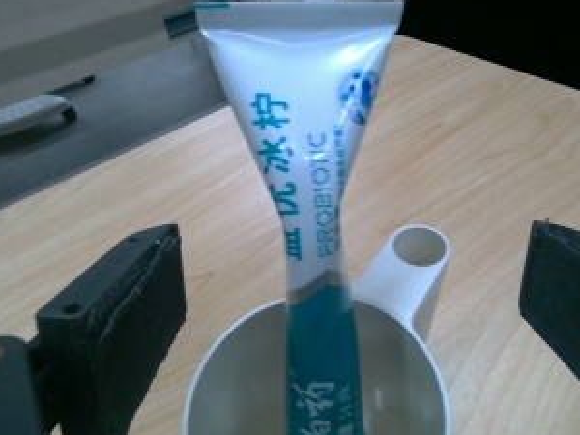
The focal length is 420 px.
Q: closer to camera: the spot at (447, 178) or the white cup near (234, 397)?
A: The white cup near (234, 397)
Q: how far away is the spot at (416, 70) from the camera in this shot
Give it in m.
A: Approx. 0.457 metres
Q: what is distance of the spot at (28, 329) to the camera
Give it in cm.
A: Approx. 27.2 centimetres
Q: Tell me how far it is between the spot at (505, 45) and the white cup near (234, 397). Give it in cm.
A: Approx. 89.2 centimetres
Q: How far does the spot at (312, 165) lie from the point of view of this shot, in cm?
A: Approx. 9.7 centimetres
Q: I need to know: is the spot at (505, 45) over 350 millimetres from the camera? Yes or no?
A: Yes
